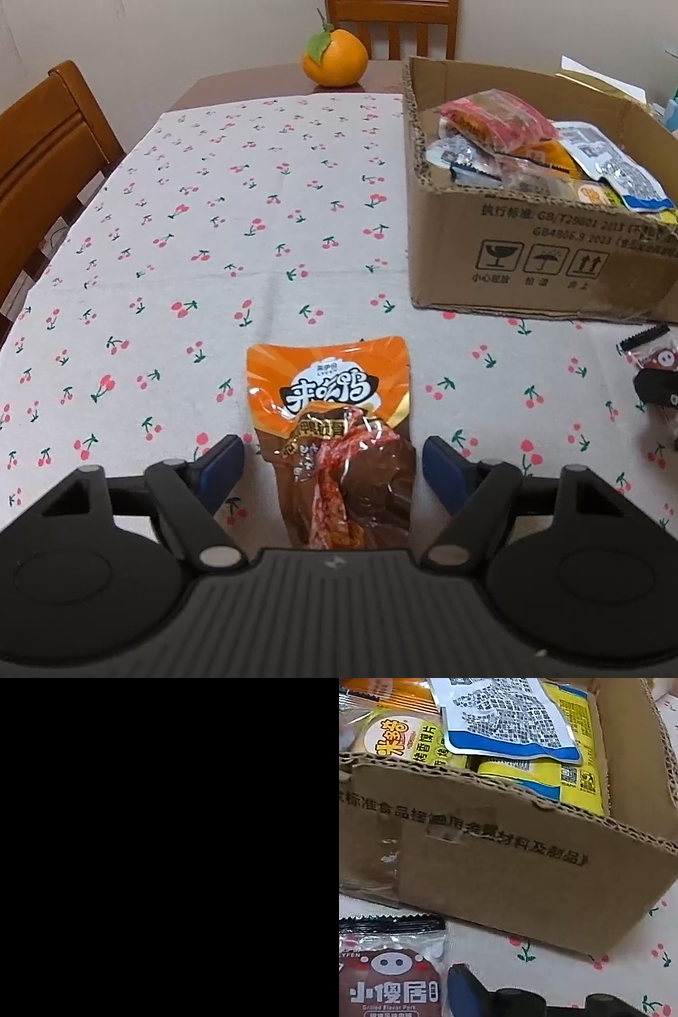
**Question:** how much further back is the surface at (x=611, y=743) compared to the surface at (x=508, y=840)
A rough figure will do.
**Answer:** around 5 in

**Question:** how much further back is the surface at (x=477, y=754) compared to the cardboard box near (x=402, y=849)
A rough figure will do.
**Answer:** around 2 in

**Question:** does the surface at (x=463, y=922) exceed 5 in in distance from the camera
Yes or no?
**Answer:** yes

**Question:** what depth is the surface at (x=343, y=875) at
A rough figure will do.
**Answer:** around 6 in

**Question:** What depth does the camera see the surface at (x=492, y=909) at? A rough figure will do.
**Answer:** around 7 in

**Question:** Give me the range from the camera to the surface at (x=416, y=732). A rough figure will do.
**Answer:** around 8 in

